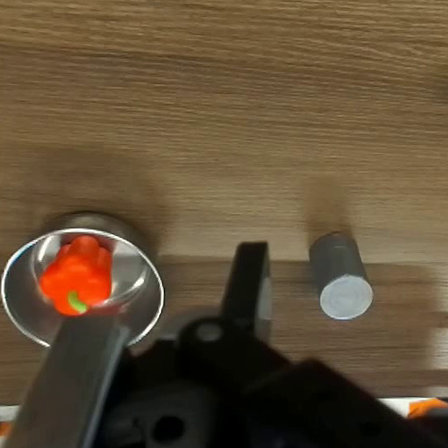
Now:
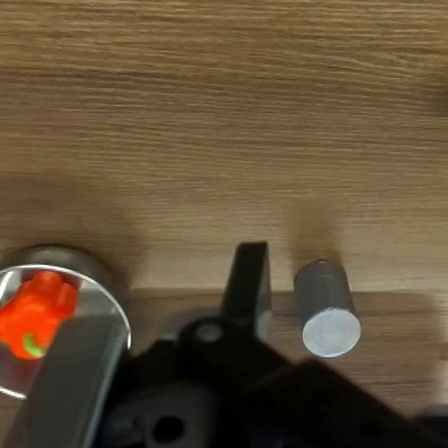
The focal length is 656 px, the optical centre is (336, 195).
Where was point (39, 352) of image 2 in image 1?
[83, 308]
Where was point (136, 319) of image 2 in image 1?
[167, 283]
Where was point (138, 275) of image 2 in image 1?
[168, 242]
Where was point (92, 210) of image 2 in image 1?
[128, 181]
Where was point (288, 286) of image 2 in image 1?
[304, 256]
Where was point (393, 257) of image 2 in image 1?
[400, 231]
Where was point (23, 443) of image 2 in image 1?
on the gripper
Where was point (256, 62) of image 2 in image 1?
[285, 49]
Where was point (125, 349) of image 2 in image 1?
on the gripper
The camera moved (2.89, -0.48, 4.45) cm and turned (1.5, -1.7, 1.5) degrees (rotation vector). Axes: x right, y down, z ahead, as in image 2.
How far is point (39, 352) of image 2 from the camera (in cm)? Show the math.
In image 1: (83, 308)
Lens distortion: small
Without the rotation = (83, 308) rotated by (-1.5, 1.7, -1.5) degrees = (107, 331)
Parallax in x = 107 − 39 = 68 px
Pixels from centre = 107 − 336 = -229 px
Depth = (focal length × move right − pixels from centre × move ahead) / parallax = (656 × 2.89 − (-229) × 4.45) / 68 = (1895.84 − (-1019.05)) / 68 = 2914.89 / 68 = 42.9 cm
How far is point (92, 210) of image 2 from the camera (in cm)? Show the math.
In image 1: (128, 181)
Lens distortion: small
Without the rotation = (128, 181) rotated by (-1.5, 1.7, -1.5) degrees = (149, 203)
Parallax in x = 149 − 92 = 57 px
Pixels from centre = 149 − 336 = -187 px
Depth = (focal length × move right − pixels from centre × move ahead) / parallax = (656 × 2.89 − (-187) × 4.45) / 57 = (1895.84 − (-832.15)) / 57 = 2727.99 / 57 = 47.9 cm
